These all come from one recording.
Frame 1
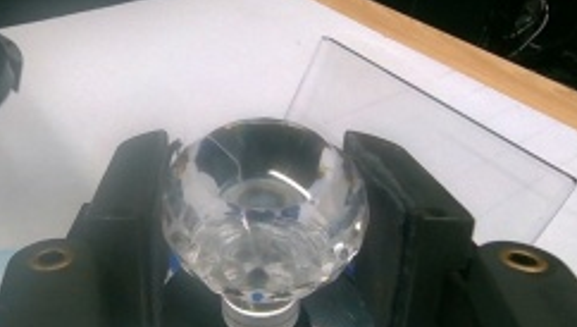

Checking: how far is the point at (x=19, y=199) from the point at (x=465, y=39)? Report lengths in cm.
about 151.6 centimetres
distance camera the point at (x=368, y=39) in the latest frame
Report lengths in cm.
about 50.5 centimetres
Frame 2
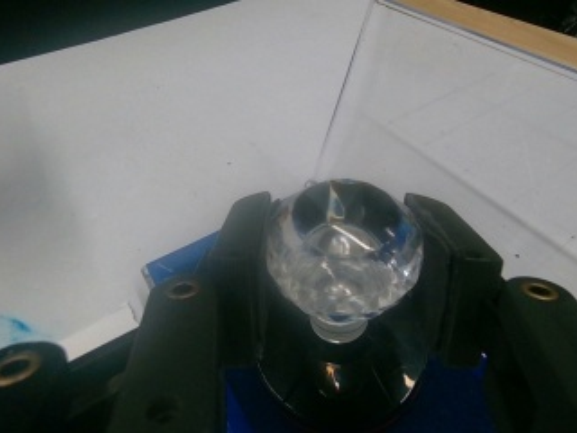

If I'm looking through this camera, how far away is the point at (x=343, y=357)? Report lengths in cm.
about 9.1 centimetres
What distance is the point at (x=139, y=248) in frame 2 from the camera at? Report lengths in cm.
about 19.0 centimetres
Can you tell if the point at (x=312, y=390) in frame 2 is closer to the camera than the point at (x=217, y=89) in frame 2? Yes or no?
yes
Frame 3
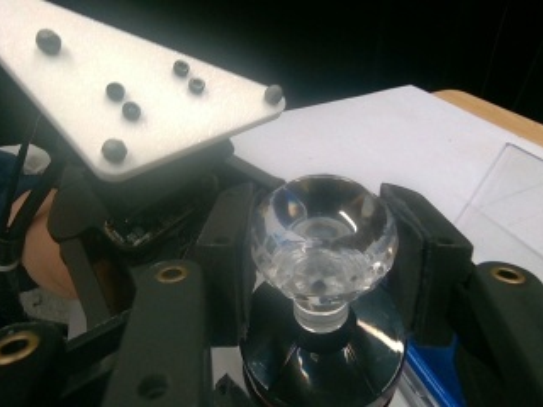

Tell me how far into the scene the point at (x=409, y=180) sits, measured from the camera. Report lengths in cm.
about 36.5 centimetres
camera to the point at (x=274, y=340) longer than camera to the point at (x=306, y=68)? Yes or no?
no
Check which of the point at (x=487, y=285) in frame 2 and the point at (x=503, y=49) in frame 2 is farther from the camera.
the point at (x=503, y=49) in frame 2
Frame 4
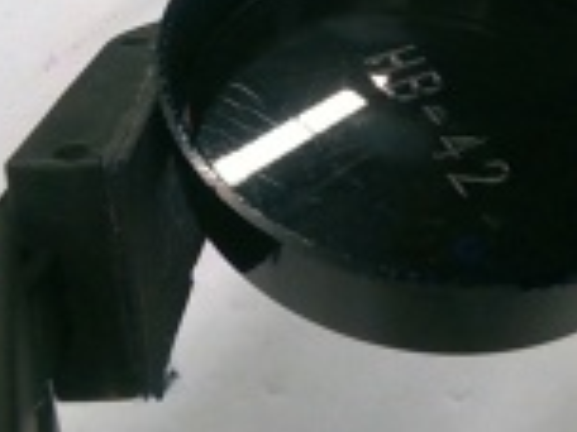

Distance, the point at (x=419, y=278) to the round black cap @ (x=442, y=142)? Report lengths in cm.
about 3.3 centimetres
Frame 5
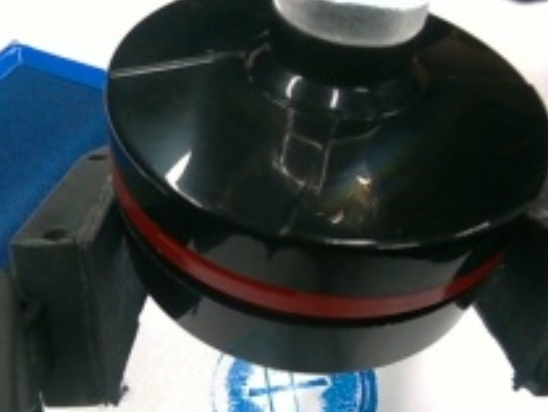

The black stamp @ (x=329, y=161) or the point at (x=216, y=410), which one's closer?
the black stamp @ (x=329, y=161)
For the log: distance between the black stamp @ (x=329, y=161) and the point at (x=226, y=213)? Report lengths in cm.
about 1.2 centimetres
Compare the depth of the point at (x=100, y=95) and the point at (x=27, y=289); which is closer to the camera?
the point at (x=27, y=289)
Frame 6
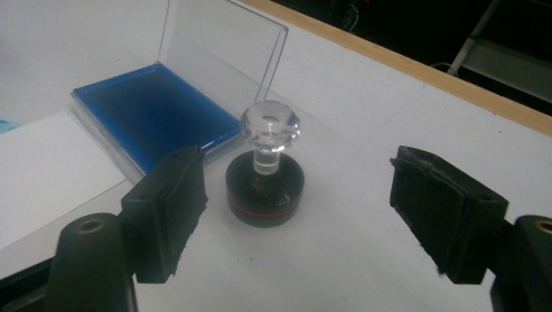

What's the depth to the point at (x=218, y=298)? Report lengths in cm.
about 15.5 centimetres
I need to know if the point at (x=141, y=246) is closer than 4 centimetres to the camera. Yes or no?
no
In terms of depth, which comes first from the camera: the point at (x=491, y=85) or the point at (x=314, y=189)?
the point at (x=314, y=189)
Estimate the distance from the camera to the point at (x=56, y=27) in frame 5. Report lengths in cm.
about 26.1 centimetres
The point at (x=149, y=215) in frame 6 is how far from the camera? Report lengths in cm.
about 6.4 centimetres
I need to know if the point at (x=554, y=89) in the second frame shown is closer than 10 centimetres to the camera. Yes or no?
no
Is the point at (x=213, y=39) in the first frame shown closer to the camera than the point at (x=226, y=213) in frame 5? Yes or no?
no
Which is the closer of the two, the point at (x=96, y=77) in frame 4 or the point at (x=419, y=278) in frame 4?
the point at (x=419, y=278) in frame 4
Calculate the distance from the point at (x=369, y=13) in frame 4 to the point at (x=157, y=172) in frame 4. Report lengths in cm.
about 5.0 centimetres
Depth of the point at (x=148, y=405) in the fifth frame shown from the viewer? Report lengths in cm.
about 14.4 centimetres
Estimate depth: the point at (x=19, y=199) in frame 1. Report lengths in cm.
about 28.4 centimetres
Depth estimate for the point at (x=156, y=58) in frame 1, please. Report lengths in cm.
about 43.4 centimetres
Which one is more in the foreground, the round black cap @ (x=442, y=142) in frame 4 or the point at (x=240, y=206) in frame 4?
the point at (x=240, y=206) in frame 4
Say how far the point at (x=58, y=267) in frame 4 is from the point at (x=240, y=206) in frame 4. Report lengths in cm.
about 1.8 centimetres
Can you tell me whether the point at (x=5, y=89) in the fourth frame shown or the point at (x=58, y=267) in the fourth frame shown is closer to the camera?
the point at (x=58, y=267) in the fourth frame shown
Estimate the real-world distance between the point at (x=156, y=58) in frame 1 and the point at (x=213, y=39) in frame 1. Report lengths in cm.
about 6.4 centimetres
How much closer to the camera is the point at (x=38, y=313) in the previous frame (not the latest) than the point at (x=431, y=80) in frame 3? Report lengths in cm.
133.8 centimetres
